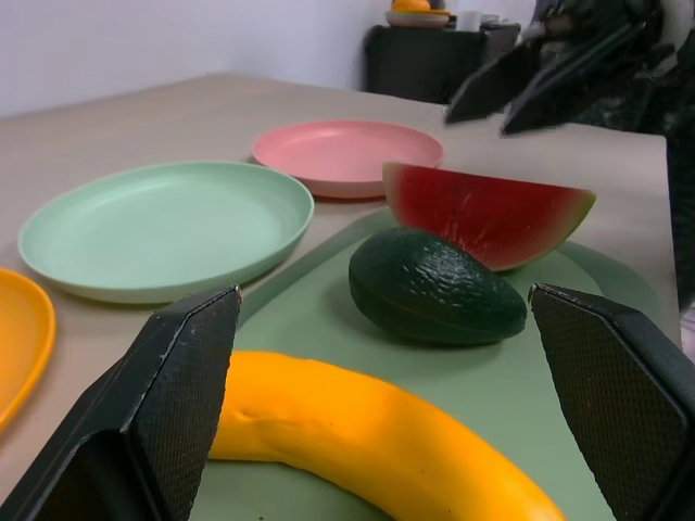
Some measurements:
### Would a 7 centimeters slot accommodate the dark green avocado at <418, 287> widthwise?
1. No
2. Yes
2

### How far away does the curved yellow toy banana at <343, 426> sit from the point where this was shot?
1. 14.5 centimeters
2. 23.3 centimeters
1

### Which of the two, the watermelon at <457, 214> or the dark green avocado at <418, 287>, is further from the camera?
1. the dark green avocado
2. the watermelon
2

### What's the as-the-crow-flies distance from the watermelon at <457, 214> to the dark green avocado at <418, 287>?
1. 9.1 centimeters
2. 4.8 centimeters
1

